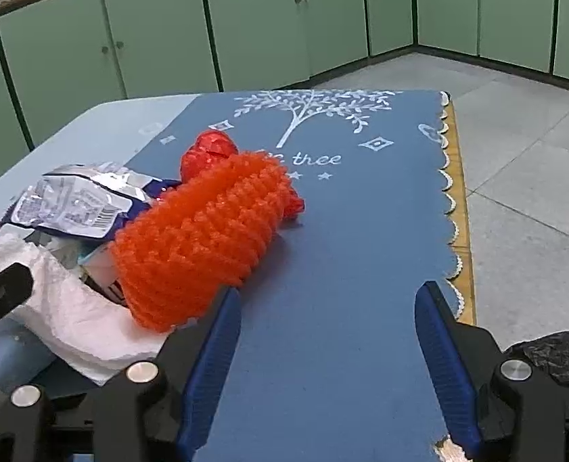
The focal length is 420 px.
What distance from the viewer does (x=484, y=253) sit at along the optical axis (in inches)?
37.08

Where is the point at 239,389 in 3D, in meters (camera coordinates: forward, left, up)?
(0.201, 0.024, -0.081)

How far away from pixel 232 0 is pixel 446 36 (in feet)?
4.397

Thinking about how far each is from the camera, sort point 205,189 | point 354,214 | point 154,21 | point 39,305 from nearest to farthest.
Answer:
point 39,305 < point 205,189 < point 354,214 < point 154,21

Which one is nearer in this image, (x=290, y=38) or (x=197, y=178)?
(x=197, y=178)

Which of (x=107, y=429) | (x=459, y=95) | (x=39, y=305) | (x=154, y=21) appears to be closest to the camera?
(x=107, y=429)

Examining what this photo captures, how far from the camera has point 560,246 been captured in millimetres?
897

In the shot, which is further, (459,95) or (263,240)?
(459,95)

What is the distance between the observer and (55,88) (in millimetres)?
1369

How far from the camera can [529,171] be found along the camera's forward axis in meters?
1.178

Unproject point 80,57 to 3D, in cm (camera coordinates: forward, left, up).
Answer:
(137.0, 80.8, 64.0)

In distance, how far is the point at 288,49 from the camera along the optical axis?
188.8 centimetres

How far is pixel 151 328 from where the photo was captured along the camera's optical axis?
212mm

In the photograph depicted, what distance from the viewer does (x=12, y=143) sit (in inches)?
53.37

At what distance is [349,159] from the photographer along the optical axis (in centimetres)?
36.5

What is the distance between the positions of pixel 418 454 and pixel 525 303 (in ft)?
2.592

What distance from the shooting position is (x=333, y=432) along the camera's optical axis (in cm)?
17.6

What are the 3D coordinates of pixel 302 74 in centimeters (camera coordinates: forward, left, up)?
(200.4, -8.4, 79.3)

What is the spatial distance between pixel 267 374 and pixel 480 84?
6.818ft

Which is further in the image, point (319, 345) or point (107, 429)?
point (319, 345)

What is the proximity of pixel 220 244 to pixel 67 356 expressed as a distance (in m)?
0.103

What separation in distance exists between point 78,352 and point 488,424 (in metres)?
0.190

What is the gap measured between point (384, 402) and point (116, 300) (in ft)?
0.531
